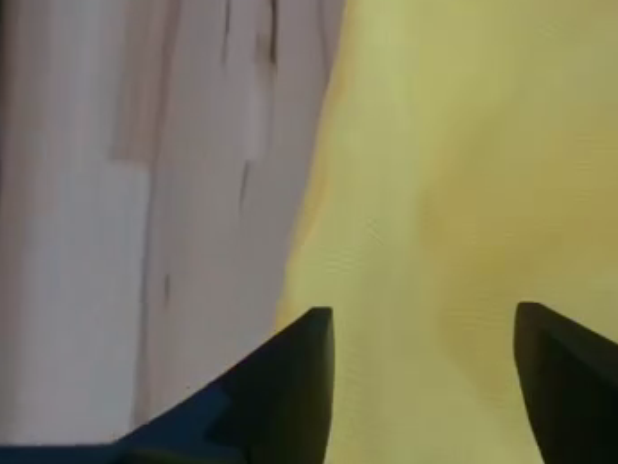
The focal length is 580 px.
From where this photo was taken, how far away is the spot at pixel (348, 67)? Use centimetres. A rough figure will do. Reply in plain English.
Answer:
From where the picture was taken, the spot at pixel (348, 67) is about 20 centimetres away.
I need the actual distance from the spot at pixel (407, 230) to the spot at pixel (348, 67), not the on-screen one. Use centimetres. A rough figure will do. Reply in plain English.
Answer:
The spot at pixel (407, 230) and the spot at pixel (348, 67) are 6 centimetres apart.
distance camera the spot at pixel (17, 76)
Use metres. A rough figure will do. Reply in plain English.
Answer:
The spot at pixel (17, 76) sits 0.28 metres from the camera.
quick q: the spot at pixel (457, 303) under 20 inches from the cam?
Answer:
Yes.
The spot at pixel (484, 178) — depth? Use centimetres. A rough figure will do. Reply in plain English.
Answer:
The camera sees the spot at pixel (484, 178) at a depth of 18 centimetres.
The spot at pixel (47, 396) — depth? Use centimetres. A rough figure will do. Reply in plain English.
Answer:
From where the picture was taken, the spot at pixel (47, 396) is about 27 centimetres away.
